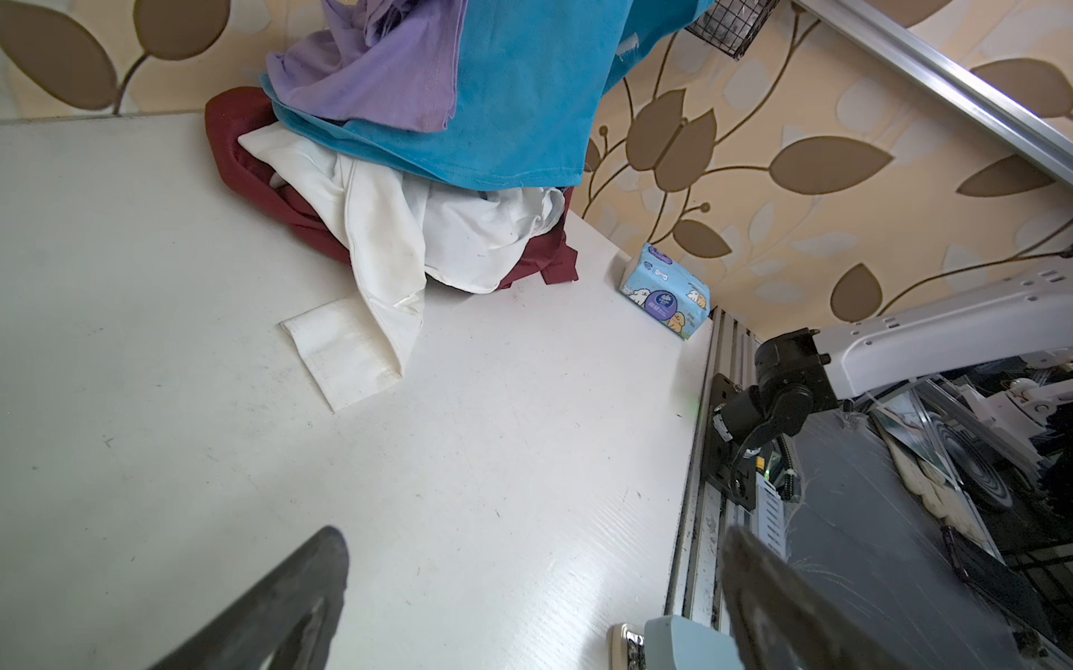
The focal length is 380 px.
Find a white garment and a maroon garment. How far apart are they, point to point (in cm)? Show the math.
White garment: pixel (411, 226), depth ≈ 36.2 cm
Maroon garment: pixel (240, 110), depth ≈ 39.7 cm
Difference across the image ≈ 23.0 cm
Depth difference = 39.7 − 36.2 = 3.5 cm
Distance = √(difference across the image² + depth difference²) = √(23.0² + 3.5²) = 23.3 cm
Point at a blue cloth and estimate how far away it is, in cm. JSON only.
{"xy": [538, 61], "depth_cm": 31.7}
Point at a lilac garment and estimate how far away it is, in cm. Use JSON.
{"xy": [374, 68], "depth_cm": 32.3}
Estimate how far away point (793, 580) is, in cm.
7.3
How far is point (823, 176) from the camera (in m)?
0.588
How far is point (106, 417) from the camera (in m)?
0.240
